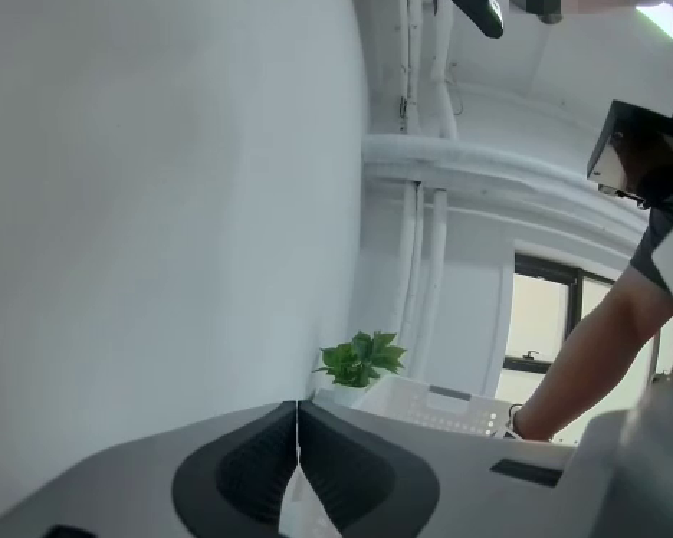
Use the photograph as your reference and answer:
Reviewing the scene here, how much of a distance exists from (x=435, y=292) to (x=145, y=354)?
138.9 centimetres

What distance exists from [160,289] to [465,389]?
1781 millimetres

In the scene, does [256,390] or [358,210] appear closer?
[256,390]

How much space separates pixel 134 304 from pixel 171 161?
0.13 m

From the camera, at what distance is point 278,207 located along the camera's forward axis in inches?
14.00

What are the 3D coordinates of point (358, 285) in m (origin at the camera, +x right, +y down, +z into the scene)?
(0.164, 0.119, 1.597)

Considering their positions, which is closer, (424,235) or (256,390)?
(256,390)

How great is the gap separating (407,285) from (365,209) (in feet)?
2.27

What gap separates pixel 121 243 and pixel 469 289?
172.7 centimetres

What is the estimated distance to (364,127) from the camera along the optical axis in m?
1.30

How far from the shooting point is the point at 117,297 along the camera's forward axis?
0.11 m

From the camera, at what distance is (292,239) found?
0.43m

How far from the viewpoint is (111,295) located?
10.6 cm

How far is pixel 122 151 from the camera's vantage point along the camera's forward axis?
4.10 inches

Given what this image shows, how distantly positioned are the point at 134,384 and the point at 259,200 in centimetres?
27.3

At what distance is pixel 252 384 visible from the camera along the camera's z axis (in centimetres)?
31.7

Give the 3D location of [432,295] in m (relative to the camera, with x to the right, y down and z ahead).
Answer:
(0.582, 0.151, 1.291)

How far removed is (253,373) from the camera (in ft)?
1.06

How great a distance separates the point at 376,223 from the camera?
166.5 centimetres

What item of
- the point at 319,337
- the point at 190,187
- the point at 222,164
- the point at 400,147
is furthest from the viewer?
the point at 400,147

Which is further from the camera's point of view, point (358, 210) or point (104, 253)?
point (358, 210)

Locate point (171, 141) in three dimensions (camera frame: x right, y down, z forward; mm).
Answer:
(-137, -118, 145)

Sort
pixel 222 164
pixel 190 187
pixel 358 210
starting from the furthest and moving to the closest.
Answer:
pixel 358 210
pixel 222 164
pixel 190 187
